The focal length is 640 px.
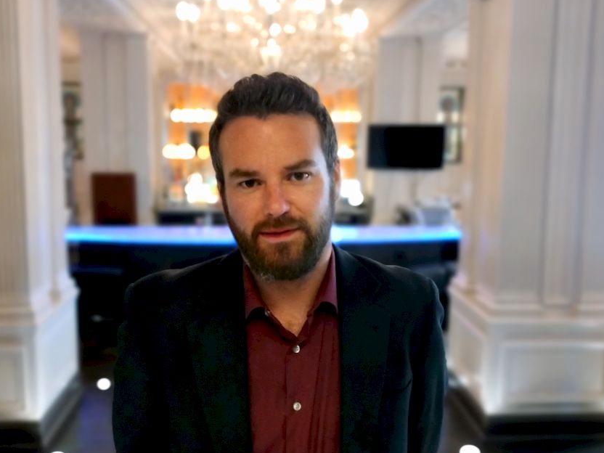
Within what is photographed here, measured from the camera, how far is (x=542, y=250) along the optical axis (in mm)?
4418

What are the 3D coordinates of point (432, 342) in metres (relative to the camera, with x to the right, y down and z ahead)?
(0.29, 0.25, 1.42)

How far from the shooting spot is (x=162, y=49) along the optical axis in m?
11.2

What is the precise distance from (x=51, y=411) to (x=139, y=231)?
2852 mm

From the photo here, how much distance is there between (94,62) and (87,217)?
2.34 meters

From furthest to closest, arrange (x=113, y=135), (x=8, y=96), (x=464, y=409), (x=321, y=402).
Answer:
1. (x=113, y=135)
2. (x=464, y=409)
3. (x=8, y=96)
4. (x=321, y=402)

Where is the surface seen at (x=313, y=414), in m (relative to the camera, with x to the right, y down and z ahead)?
(0.02, 0.38, 1.31)

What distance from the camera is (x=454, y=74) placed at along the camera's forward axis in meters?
14.9

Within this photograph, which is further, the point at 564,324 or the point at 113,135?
the point at 113,135

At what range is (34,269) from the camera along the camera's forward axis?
426 cm

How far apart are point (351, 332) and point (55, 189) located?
12.8 ft

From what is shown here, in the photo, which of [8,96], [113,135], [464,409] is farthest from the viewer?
[113,135]

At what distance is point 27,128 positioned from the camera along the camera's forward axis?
4120 millimetres

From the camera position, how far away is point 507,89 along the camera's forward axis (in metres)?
4.23

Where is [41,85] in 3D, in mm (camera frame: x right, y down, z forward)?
(-1806, -977, 4397)

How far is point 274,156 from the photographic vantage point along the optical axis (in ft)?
3.99

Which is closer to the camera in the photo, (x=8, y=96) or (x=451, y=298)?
(x=8, y=96)

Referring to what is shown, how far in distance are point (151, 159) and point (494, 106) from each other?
6.12 meters

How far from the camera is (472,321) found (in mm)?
4780

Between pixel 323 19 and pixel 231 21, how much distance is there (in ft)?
2.89

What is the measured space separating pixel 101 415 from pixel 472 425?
8.86 feet

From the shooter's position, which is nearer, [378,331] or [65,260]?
[378,331]

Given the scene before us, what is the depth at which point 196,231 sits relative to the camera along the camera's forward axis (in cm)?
705
